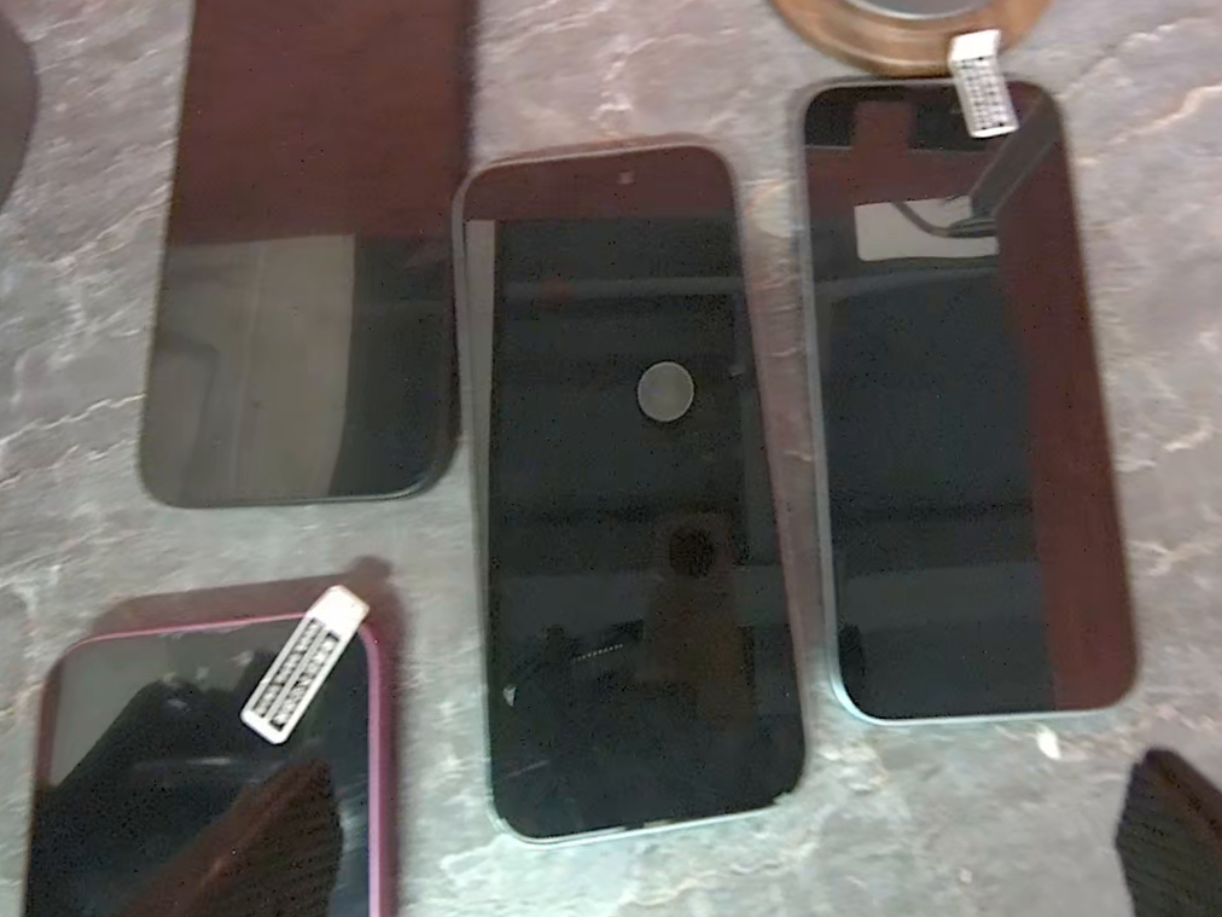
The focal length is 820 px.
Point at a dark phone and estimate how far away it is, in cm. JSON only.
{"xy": [640, 656], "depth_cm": 18.0}
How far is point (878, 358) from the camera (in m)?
0.199
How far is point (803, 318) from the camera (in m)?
0.205
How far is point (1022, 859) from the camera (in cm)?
18.0
